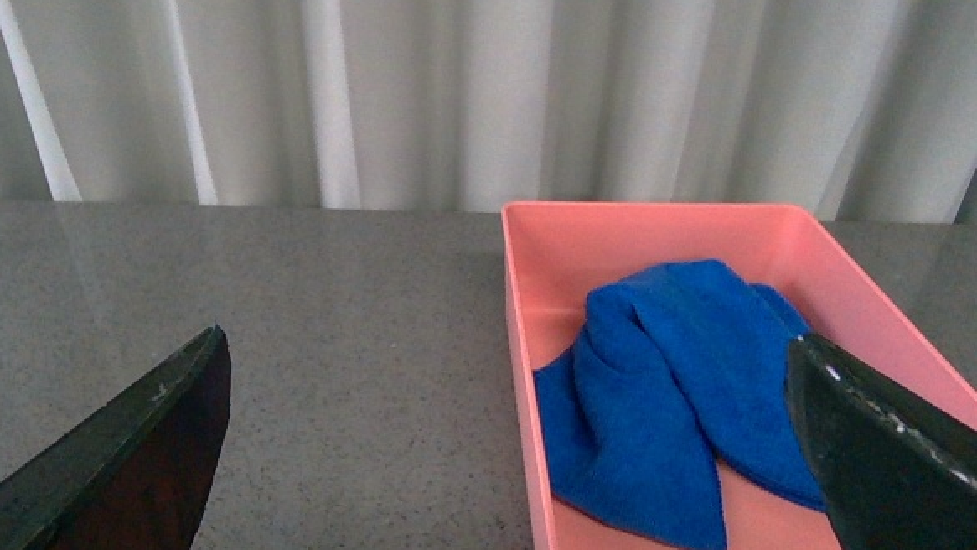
Would the hand remain short of the blue towel at pixel 667,383 following a 0.4 m forward move along its axis? Return a boolean.

False

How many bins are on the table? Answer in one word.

One

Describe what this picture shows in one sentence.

Two dark gripper fingers frame a view of a grey tabletop with a pink bin holding a crumpled blue cloth, in front of a pale curtain.

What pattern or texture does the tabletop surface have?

The tabletop has a fine, speckled grey texture.

